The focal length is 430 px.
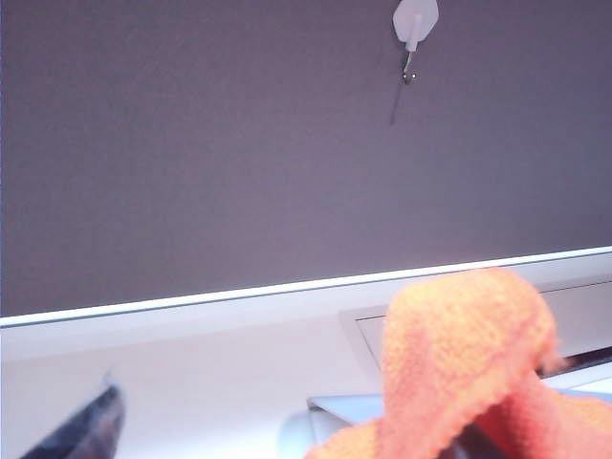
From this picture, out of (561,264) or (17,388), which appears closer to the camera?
(17,388)

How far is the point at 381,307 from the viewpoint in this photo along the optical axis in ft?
1.372

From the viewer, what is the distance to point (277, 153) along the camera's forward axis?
0.302 metres

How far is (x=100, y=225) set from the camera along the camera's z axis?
0.964 feet

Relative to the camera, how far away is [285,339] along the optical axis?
372mm

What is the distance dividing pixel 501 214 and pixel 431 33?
21.3cm

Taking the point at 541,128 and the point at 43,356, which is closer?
the point at 43,356

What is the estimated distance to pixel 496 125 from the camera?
13.83 inches

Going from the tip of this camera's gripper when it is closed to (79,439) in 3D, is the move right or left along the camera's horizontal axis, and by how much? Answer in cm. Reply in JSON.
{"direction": "left", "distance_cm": 3.3}

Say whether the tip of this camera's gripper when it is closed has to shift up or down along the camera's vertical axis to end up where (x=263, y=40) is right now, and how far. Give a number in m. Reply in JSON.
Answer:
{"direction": "up", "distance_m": 0.148}

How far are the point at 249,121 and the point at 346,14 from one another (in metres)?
0.087

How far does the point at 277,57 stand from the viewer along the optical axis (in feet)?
0.853

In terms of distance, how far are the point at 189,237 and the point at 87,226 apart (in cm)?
6.8

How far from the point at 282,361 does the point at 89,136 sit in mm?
217

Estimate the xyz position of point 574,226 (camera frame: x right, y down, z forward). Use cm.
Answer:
(28.8, -0.5, 48.4)

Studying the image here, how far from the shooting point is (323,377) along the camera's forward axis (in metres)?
0.348

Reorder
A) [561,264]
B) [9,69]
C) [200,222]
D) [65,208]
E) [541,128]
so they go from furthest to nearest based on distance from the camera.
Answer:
[561,264], [541,128], [200,222], [65,208], [9,69]

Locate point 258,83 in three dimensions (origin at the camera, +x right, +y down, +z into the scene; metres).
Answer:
(-0.034, -0.090, 0.266)

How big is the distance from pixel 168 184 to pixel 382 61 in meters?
0.162

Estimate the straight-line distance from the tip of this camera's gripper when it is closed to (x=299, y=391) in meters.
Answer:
0.256

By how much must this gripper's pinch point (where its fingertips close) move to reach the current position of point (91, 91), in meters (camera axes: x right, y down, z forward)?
(-0.113, -0.114, 0.144)

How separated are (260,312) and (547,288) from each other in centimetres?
32.1

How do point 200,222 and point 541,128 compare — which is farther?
point 541,128

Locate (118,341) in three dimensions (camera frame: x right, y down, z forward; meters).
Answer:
(-0.155, 0.088, 0.345)

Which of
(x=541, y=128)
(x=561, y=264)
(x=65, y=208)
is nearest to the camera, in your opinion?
(x=65, y=208)

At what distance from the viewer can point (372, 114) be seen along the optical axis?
307mm

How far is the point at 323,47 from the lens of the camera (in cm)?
26.5
